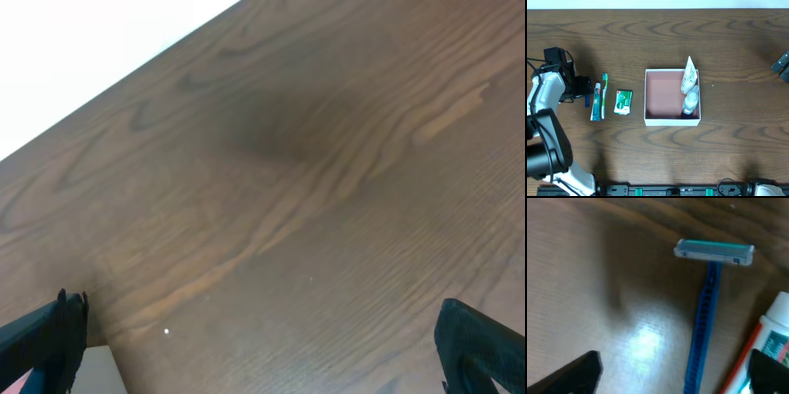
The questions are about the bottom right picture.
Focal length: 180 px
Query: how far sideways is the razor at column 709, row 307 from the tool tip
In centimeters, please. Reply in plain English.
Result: The left/right gap between the gripper fingers and the razor at column 709, row 307 measures 2.8 centimeters right.
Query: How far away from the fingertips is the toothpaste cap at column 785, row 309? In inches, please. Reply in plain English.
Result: From the fingertips, the distance to the toothpaste cap at column 785, row 309 comes to 3.0 inches.
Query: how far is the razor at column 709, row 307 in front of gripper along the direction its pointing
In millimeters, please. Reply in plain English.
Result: In the pointing direction, the distance still to close between the jaws and the razor at column 709, row 307 is 36 millimeters.
